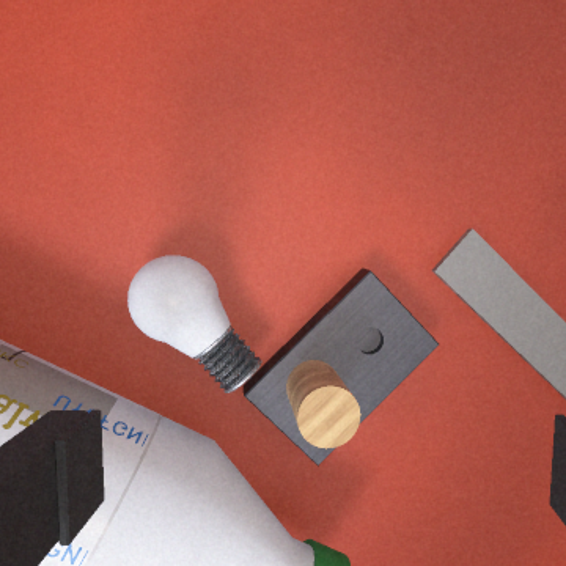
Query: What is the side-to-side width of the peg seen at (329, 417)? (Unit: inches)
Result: 0.7
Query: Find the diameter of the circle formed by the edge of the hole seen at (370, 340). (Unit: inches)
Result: 0.4
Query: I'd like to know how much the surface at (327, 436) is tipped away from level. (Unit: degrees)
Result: 0
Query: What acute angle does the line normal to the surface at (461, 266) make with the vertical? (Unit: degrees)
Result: 0
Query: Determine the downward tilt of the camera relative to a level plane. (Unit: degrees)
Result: 82
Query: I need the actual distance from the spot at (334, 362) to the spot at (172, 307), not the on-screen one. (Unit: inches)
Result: 2.4
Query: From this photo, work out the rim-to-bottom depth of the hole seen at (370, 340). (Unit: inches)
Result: 0.2
